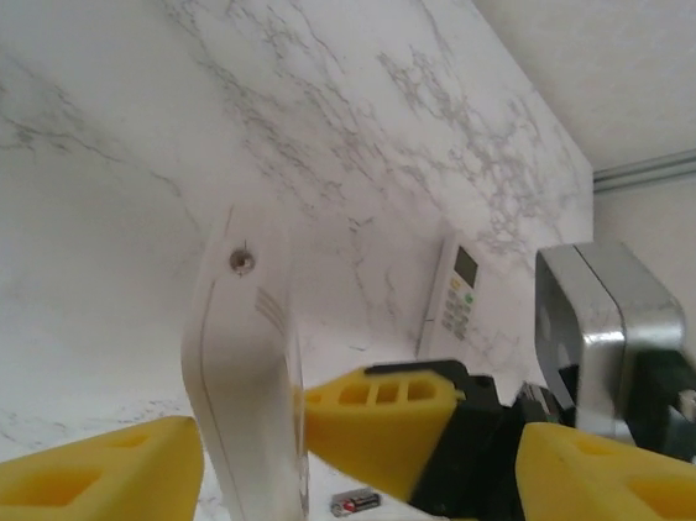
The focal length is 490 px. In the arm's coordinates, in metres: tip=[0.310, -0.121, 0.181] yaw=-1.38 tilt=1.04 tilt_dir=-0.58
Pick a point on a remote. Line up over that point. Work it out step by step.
Remote: pixel (245, 382)
Going straight down, the gripper lands at: (60, 400)
Gap right in the picture ≈ -0.020 m (as if seen from straight overhead; perspective puts the point's pixel right of the landing spot)
Gap up in the picture ≈ 0.012 m
Picture right, in the arm's axes = (cos(yaw), sin(yaw)) = (cos(-1.38), sin(-1.38)) = (0.190, -0.982)
Picture up, in the arm's axes = (-sin(yaw), cos(yaw)) = (0.982, 0.190)
Move = gap right × picture right + gap up × picture up = -0.020 × (0.190, -0.982) + 0.012 × (0.982, 0.190) = (0.008, 0.022) m
New position = tip + move = (0.310, -0.121) + (0.008, 0.022) = (0.318, -0.099) m
Length of the move = √(0.008² + 0.022²) = 0.023 m
Lined up before the move (within 0.02 m)? 0.023 ≥ 0.02, so no
